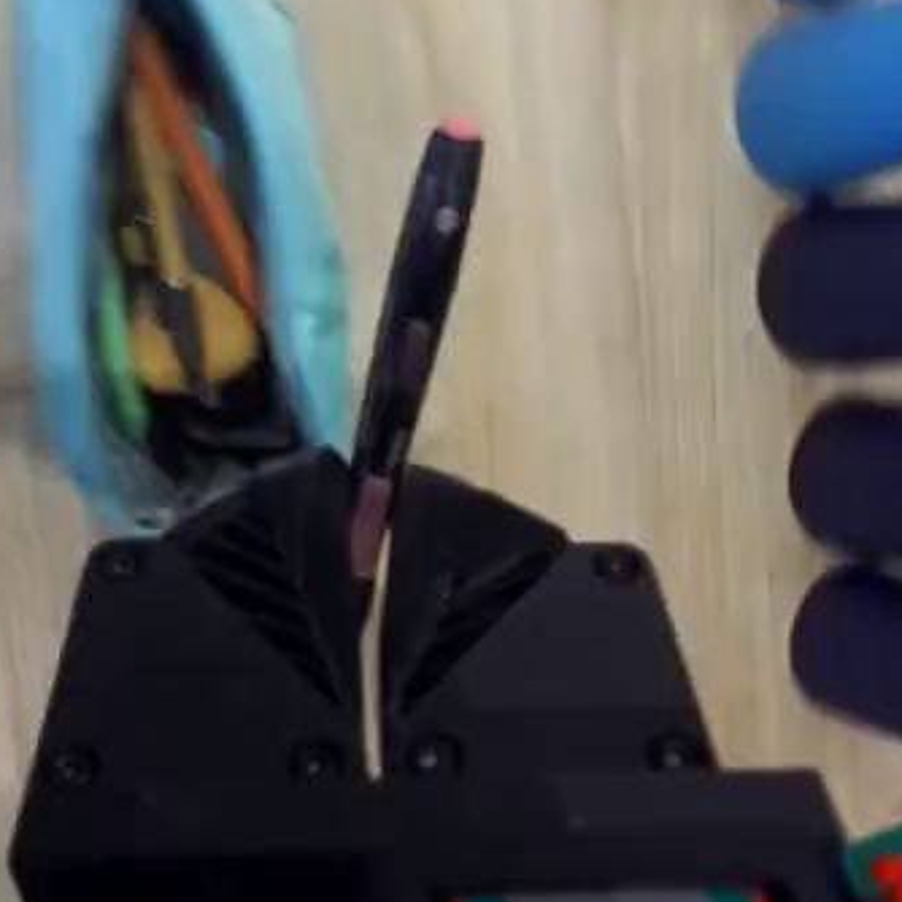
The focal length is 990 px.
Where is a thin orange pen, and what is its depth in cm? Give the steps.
Position in the image: (155, 76)
Opposite edges: (134, 28), (260, 314)
Size in the image = √((260 - 134)² + (314 - 28)²) = 313 px
True size ≈ 10.0 cm
Distance = focal length · true size / size in the image = 990 · 10.0 / 313 = 31.6 cm
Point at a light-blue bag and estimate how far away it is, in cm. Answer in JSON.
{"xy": [71, 31], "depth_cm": 27.9}
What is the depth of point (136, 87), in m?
0.323
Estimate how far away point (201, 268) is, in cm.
32.8
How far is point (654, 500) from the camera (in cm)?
42.7
